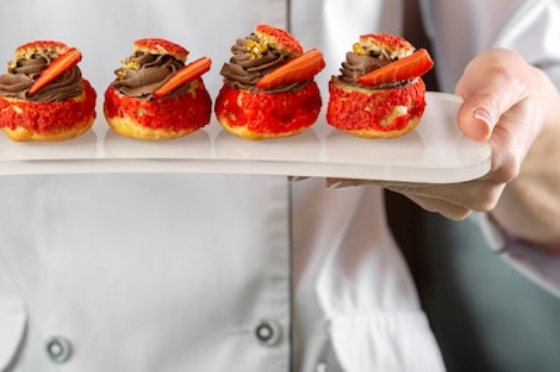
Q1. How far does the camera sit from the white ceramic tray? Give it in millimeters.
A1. approx. 807 mm

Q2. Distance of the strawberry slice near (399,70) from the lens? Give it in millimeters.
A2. approx. 828 mm

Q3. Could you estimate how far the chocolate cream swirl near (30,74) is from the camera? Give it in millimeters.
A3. approx. 828 mm

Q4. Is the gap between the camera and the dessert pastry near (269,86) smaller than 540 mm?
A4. no

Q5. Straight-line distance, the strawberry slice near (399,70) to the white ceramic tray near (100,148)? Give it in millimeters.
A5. approx. 144 mm

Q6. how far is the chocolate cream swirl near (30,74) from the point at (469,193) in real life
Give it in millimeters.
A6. approx. 217 mm

